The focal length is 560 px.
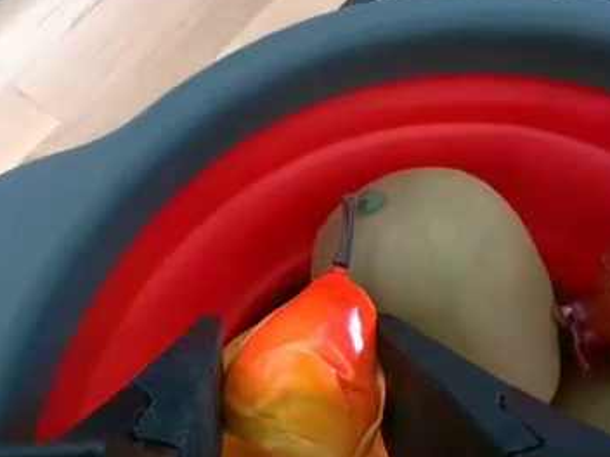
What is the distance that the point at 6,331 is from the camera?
3.34 inches

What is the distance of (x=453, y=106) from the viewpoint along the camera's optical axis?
0.420 ft

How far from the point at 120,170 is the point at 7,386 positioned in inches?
1.59

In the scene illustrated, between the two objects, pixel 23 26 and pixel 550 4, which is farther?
pixel 23 26

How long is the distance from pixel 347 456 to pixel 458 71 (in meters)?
0.08

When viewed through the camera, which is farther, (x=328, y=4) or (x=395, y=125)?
(x=328, y=4)

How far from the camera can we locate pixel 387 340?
98mm

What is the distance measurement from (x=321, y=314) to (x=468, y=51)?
6.5 cm

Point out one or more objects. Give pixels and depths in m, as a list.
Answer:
- longer red-orange-yellow fruit [305,397]: 0.089 m
- pale brown oval fruit [453,274]: 0.110 m

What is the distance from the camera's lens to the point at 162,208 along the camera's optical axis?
0.11 m

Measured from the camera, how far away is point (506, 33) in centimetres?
11.8

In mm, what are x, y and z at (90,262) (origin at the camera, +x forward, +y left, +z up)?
(97, 38, -6)

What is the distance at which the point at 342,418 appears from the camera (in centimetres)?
9.0

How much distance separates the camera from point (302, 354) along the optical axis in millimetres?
91

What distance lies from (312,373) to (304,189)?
0.05m

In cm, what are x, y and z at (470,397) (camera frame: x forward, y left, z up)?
(7.4, -2.1, -2.2)

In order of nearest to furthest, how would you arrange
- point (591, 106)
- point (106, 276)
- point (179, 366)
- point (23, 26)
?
point (179, 366) < point (106, 276) < point (591, 106) < point (23, 26)

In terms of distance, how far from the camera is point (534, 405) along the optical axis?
0.07 meters
